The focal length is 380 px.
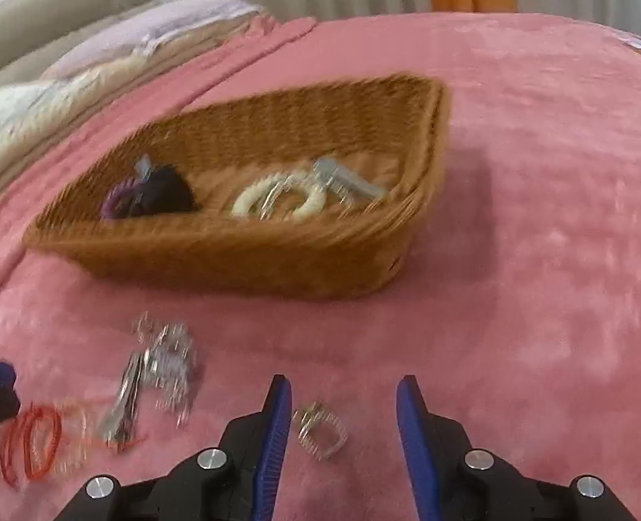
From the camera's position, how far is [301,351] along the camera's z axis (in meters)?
0.165

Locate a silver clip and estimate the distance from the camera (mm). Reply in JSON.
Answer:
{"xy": [127, 402], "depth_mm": 156}

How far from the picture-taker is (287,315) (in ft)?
0.599

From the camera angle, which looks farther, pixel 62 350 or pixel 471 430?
pixel 62 350

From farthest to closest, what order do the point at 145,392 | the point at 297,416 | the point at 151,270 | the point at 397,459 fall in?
the point at 151,270 → the point at 145,392 → the point at 297,416 → the point at 397,459

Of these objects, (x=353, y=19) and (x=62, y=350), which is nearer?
(x=62, y=350)

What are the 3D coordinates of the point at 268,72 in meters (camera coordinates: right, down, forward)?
(-0.101, -0.349, 0.639)

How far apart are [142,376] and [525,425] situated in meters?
0.176

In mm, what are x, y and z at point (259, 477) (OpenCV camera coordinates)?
(-14, 47, 72)

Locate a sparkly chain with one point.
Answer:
[170, 356]

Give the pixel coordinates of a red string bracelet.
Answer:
[35,442]

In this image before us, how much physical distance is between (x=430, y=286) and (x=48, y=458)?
0.686ft

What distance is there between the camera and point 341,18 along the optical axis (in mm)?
1679

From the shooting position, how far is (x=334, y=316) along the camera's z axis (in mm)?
175

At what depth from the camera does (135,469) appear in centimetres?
13.3

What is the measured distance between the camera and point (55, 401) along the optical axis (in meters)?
0.174

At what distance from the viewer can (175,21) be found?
2.829 feet

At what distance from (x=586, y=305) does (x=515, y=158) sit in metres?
0.139

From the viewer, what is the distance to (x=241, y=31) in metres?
1.100

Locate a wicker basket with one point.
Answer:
(201,258)

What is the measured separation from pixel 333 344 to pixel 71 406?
0.507 ft

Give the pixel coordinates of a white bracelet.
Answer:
(280, 199)
